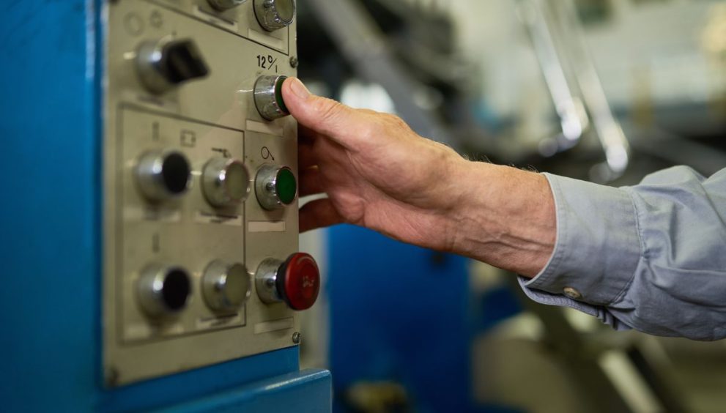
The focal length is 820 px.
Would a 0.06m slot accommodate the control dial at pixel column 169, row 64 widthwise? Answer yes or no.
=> Yes.
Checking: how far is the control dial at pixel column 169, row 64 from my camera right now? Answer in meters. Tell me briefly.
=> Maybe 0.541m.
